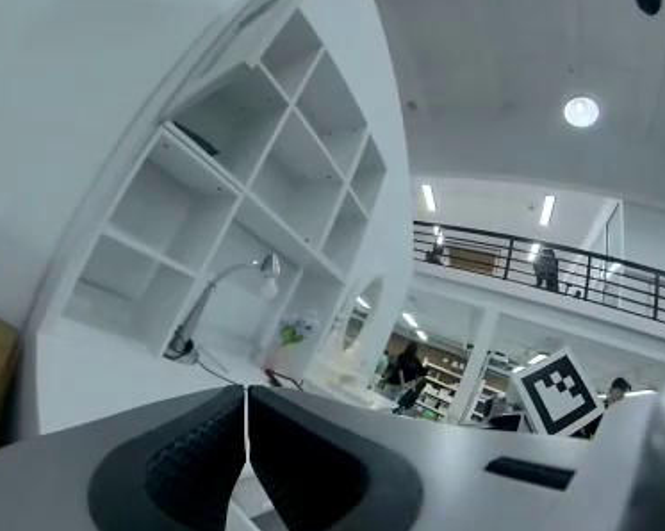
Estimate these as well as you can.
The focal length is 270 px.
(1) What distance separates the surface at (180, 159) from the surface at (448, 180)?
Solution: 583.0 cm
(2) Estimate the distance between the camera and the surface at (120, 228).
Solution: 57.2 cm
(3) Please tell me the depth of the surface at (143, 79) as seen from the camera.
Solution: 53.7 cm
